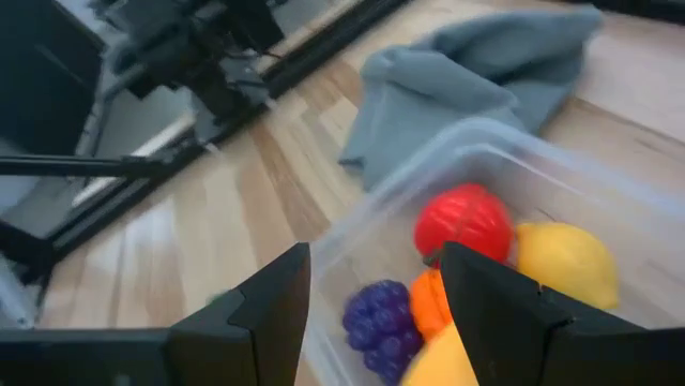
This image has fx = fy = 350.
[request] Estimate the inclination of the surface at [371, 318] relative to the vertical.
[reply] 82°
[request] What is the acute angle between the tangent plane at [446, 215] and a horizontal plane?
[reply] 11°
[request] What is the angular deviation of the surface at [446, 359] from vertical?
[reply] 66°
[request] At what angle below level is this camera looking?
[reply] 44°
